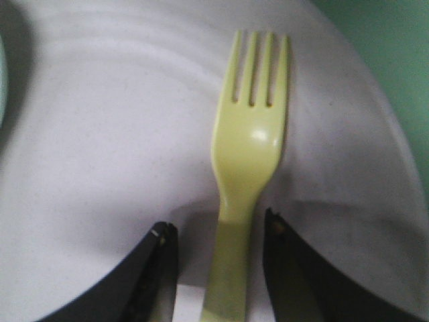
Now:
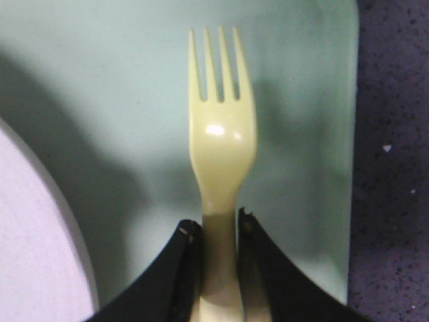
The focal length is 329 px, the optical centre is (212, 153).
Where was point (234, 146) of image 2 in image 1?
moved
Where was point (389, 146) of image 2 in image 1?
out of view
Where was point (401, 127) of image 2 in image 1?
out of view
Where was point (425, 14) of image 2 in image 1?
out of view
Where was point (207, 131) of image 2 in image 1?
moved
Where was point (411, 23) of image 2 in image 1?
out of view
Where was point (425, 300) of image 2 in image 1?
out of view
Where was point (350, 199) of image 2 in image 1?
out of view
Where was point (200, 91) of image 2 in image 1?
moved
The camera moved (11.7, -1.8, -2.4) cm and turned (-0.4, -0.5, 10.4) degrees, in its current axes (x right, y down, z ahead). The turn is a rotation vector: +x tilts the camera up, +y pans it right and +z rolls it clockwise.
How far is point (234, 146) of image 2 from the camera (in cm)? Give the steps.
Match in image 1: it moved, so can't triangulate
Depth ≈ 10.7 cm
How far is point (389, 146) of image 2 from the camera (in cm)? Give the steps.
Match in image 1: out of view, so can't triangulate
Depth ≈ 13.8 cm
